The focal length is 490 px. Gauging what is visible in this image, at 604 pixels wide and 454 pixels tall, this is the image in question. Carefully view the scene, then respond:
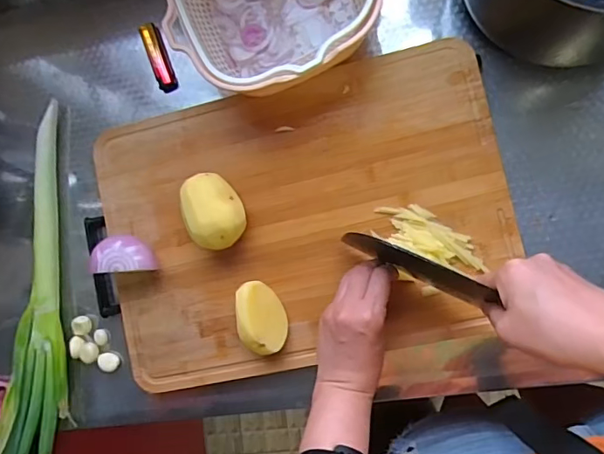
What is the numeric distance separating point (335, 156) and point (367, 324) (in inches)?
7.62

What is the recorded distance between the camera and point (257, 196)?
549mm

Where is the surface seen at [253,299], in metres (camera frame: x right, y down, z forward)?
(-0.051, 0.076, 0.512)

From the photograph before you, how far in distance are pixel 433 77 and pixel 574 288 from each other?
0.279 metres

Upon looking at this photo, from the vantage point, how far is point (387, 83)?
0.538 m

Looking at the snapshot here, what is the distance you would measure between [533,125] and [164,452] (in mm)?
922

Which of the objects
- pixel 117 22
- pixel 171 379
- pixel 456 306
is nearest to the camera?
pixel 456 306

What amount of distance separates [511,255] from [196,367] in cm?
36.5

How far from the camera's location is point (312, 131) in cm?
54.7

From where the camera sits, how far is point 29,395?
22.95 inches

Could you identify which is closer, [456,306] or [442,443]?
[456,306]

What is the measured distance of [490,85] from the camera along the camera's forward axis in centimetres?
53.0

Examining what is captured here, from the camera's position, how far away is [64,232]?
61.4cm

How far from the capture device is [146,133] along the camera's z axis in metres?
0.572

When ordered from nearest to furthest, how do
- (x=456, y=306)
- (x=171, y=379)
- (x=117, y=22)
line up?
1. (x=456, y=306)
2. (x=171, y=379)
3. (x=117, y=22)

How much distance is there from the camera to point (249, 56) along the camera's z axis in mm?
546

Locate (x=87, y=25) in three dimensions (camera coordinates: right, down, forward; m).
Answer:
(-0.407, -0.382, 0.931)

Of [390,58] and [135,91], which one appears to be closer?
[390,58]

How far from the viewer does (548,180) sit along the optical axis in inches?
20.52

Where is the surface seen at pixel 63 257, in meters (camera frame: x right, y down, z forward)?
(-0.297, 0.037, 0.610)

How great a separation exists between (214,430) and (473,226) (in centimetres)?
107.1

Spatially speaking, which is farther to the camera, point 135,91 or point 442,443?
point 135,91

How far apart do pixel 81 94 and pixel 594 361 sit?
3.109 ft
